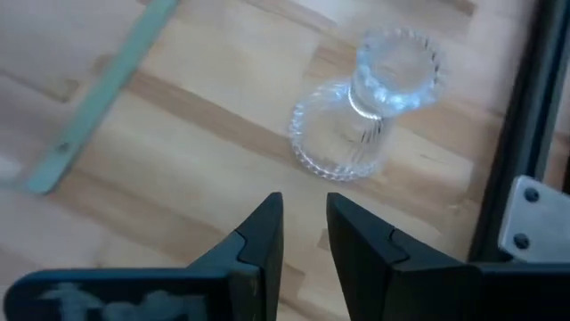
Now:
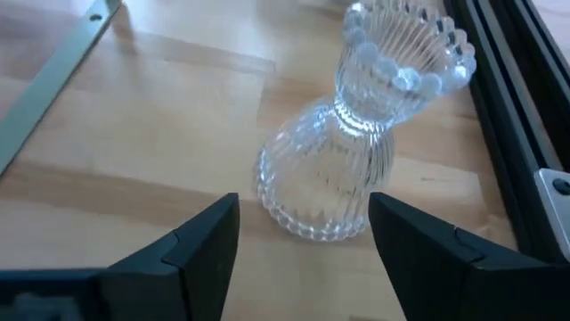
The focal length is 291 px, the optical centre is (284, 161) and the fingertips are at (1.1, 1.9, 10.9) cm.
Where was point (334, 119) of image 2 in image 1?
[348, 100]
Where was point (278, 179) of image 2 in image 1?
[304, 125]
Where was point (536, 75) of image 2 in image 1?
out of view
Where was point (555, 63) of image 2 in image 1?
out of view
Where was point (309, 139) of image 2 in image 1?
[333, 104]
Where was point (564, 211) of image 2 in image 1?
[520, 213]
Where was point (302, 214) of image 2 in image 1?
[314, 156]
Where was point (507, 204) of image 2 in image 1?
[486, 194]
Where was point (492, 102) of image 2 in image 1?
[523, 106]
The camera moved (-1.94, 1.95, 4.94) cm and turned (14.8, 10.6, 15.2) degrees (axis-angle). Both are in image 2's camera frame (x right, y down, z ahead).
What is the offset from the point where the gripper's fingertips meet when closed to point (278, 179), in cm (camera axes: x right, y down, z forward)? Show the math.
In image 1: (304, 125)
Lens distortion: small
Corrected for the turn = (304, 125) rotated by (-14.8, -10.6, -15.2) degrees = (250, 203)
Shift in x = 250 - 278 = -28 px
Pixels from centre = 250 - 284 = -34 px
Depth = (focal length × move right - pixels from centre × move ahead) / shift = (291 × (-1.94) - (-34) × 4.94) / (-28) = (-564.54 - (-167.96)) / (-28) = -396.58 / (-28) = 14.2 cm
Right of the camera = (x - centre x) × depth / focal length = (278 - 284) × 14.2 / 291 = -0.3 cm
Down from the camera = (y - centre y) × depth / focal length = (179 - 161) × 14.2 / 291 = 0.9 cm
Offset = (right, down, depth) - fingertips = (-0.3, 0.9, 14.2) - (1.1, 1.9, 10.9) = (-1.4, -1.0, 3.3) cm
Between the fingers? no
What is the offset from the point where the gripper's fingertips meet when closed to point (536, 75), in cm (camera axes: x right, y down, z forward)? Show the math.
In image 1: out of view, so can't triangulate
Depth ≈ 23.0 cm
Right of the camera ≈ 20.3 cm
Down from the camera ≈ -6.9 cm
Offset = (right, down, depth) - fingertips = (20.3, -6.9, 23.0) - (1.1, 1.9, 10.9) = (19.2, -8.8, 12.1) cm
Between the fingers? no
